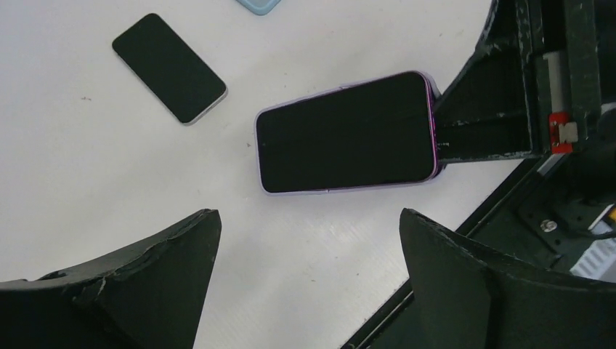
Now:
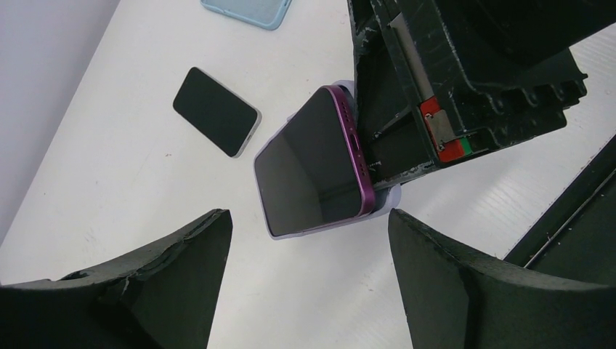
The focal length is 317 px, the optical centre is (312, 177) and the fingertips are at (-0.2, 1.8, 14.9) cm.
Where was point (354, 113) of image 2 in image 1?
[436, 101]
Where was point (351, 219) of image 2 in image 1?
[410, 182]
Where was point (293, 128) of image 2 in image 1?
[346, 95]
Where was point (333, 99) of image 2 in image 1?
[424, 82]
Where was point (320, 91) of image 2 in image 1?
[407, 74]
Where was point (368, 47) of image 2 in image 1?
[483, 59]
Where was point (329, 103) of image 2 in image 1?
[415, 85]
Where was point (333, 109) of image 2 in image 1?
[419, 90]
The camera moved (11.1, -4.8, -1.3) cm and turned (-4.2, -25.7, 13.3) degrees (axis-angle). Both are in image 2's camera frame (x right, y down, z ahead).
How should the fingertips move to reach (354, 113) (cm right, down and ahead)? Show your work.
Same point in image 1: (436, 101)
Lens distortion: small
Corrected for the turn = (436, 101) rotated by (4.2, 25.7, -13.3) degrees = (622, -13)
Disparity in x = 622 - 354 = 268 px
Pixels from centre = 622 - 312 = 310 px
Depth = (focal length × move right - pixels from centre × move ahead) / disparity = (317 × 11.1 - 310 × (-1.3)) / 268 = (3518.7 - (-403)) / 268 = 3921.7 / 268 = 14.6 cm
Right of the camera = (x - centre x) × depth / focal length = (354 - 312) × 14.6 / 317 = 1.9 cm
Down from the camera = (y - centre y) × depth / focal length = (113 - 177) × 14.6 / 317 = -2.9 cm
Offset = (right, down, depth) - fingertips = (1.9, -2.9, 14.6) - (-0.2, 1.8, 14.9) = (2.1, -4.7, -0.3) cm
Between the fingers? no
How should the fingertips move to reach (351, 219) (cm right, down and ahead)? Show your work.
Same point in image 1: (410, 182)
Lens distortion: small
Corrected for the turn = (410, 182) rotated by (4.2, 25.7, -13.3) degrees = (601, 107)
Disparity in x = 601 - 351 = 250 px
Pixels from centre = 601 - 312 = 289 px
Depth = (focal length × move right - pixels from centre × move ahead) / disparity = (317 × 11.1 - 289 × (-1.3)) / 250 = (3518.7 - (-375.7)) / 250 = 3894.4 / 250 = 15.6 cm
Right of the camera = (x - centre x) × depth / focal length = (351 - 312) × 15.6 / 317 = 1.9 cm
Down from the camera = (y - centre y) × depth / focal length = (219 - 177) × 15.6 / 317 = 2.1 cm
Offset = (right, down, depth) - fingertips = (1.9, 2.1, 15.6) - (-0.2, 1.8, 14.9) = (2.1, 0.3, 0.7) cm
Between the fingers? maybe
